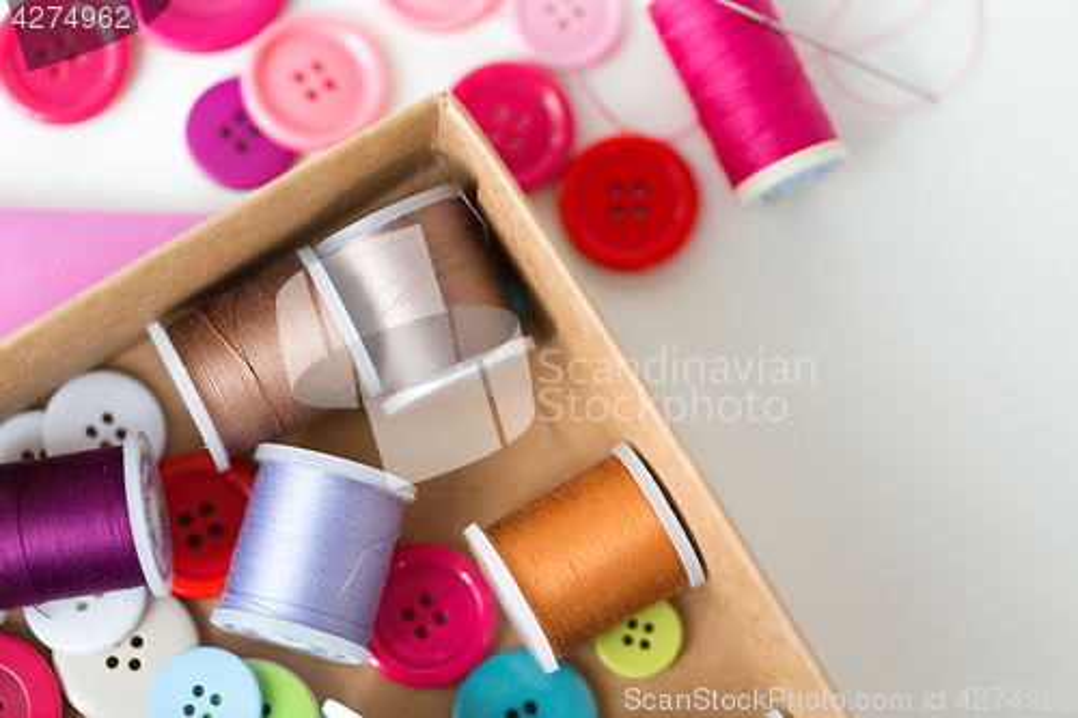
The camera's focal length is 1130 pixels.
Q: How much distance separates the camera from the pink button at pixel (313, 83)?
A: approx. 20.2 cm
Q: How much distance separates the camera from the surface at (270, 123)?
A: approx. 19.9 cm
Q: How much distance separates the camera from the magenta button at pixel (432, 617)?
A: approx. 19.5 cm
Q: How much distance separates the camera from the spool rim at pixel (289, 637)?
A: approx. 17.5 cm
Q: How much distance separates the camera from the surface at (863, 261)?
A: approx. 20.9 cm
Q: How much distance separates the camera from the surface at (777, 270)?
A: approx. 20.8 cm
